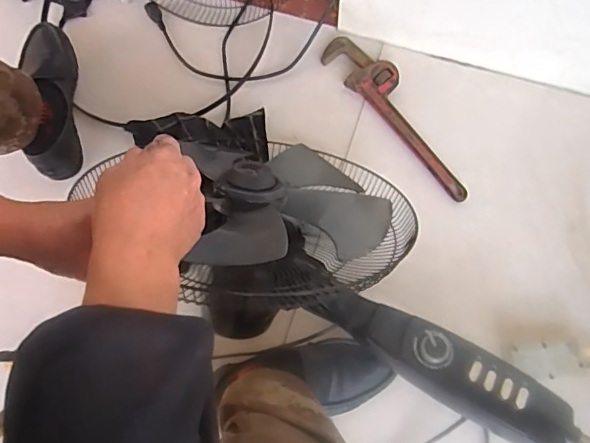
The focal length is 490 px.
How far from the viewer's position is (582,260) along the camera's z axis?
0.730 metres

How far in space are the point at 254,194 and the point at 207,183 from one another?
71 mm

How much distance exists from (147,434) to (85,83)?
2.431 ft

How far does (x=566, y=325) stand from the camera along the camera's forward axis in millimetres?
710

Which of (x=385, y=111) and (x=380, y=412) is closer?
(x=380, y=412)

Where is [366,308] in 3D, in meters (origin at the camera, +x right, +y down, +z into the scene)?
(0.088, 0.107, 0.598)

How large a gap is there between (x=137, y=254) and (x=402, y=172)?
0.542 metres

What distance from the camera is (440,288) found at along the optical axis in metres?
0.752

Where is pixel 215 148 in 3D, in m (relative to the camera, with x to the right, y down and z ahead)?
(-0.123, -0.113, 0.756)

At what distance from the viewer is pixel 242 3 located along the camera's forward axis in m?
0.875

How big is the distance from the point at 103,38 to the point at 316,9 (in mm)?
387

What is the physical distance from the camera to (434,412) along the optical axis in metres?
0.667

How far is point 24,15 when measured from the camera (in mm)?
898

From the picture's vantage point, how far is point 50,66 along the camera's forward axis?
74.3 cm

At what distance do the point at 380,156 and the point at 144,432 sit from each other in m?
0.614

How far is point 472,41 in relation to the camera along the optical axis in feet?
2.580

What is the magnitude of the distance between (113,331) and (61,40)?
2.354 feet

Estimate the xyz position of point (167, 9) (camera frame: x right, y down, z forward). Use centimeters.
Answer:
(-23.0, -38.0, 87.7)

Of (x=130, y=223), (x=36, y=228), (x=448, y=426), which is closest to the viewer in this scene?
(x=130, y=223)

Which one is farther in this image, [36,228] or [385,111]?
[385,111]

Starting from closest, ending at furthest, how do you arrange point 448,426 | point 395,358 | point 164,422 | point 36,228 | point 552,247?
point 164,422 → point 36,228 → point 395,358 → point 448,426 → point 552,247

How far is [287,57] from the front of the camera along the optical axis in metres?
0.849

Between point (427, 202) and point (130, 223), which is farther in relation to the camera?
point (427, 202)
